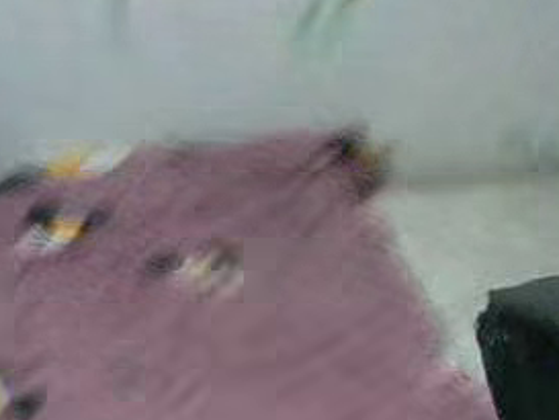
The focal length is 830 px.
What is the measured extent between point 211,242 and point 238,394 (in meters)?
0.332

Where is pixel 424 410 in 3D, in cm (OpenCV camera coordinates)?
(12.3, 17.4, 74.1)

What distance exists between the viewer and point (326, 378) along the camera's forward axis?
79.7cm

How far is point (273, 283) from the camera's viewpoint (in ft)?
3.212

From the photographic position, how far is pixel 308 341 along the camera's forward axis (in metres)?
0.861

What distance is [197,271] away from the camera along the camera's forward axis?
3.298 ft

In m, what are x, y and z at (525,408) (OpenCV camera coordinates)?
(0.027, 0.022, 0.098)

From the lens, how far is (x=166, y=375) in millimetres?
808

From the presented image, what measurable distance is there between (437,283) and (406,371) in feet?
0.783

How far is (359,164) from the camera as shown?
1.265 metres

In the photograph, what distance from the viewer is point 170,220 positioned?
1.145 m

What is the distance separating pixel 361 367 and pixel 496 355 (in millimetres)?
722

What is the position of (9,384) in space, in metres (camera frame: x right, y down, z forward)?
(-0.272, 0.176, 0.808)

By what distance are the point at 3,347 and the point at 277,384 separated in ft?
1.002

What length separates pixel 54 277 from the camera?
1005 mm

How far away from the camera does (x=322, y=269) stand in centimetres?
100.9
